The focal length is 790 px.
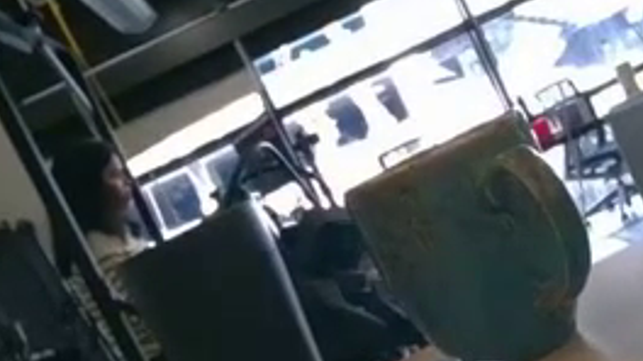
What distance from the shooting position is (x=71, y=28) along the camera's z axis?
13.949ft

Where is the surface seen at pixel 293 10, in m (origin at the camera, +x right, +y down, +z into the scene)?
(-0.125, -0.854, 4.206)

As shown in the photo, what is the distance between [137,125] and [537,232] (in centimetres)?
403.5

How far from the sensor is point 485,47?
412.7 cm

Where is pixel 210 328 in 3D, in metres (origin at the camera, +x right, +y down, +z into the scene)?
(-0.054, 0.073, 0.396)

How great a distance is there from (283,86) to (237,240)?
3.85 meters

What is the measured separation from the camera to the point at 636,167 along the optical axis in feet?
1.27

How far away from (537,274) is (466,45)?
391.1 centimetres

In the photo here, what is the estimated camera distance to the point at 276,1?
4192 millimetres

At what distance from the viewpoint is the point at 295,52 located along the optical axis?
420.9cm

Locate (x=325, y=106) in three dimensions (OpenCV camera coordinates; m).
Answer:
(0.034, -0.378, 4.210)

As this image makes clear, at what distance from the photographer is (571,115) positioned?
4104 millimetres

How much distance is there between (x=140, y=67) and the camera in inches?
166.73

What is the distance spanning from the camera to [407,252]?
0.39 metres

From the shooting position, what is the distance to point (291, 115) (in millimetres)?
4228
